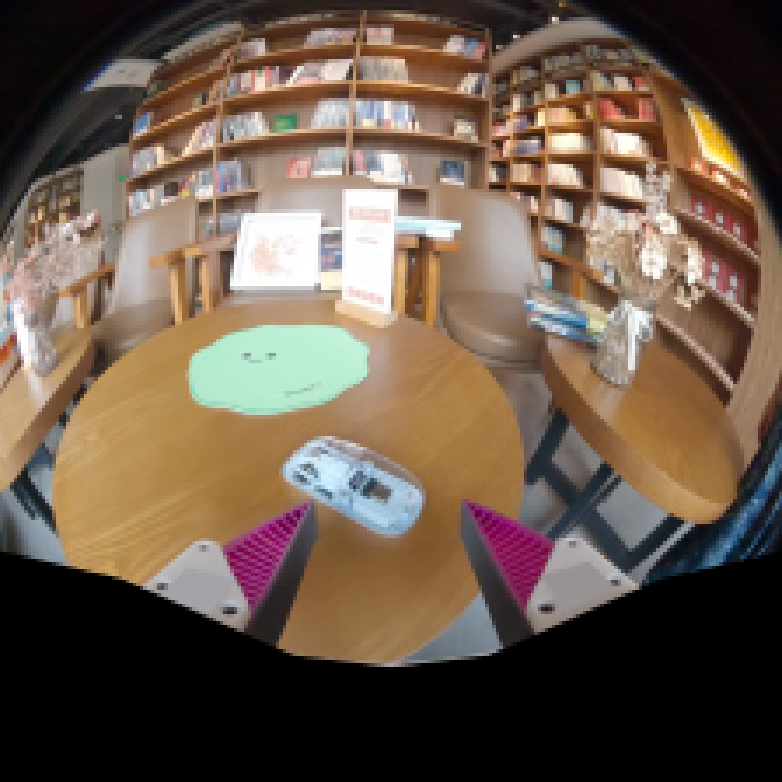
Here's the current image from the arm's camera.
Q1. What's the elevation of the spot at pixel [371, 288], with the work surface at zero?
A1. 2.0 inches

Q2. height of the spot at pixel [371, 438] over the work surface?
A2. 0.0 inches

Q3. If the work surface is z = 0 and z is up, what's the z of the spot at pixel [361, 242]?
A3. 4.9 inches

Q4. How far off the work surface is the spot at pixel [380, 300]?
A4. 1.4 inches

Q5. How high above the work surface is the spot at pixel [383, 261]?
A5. 4.0 inches

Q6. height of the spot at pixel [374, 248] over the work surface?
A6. 4.7 inches

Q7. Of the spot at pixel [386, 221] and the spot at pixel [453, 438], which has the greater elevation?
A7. The spot at pixel [386, 221]

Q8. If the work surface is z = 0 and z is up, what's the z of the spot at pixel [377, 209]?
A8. 7.2 inches

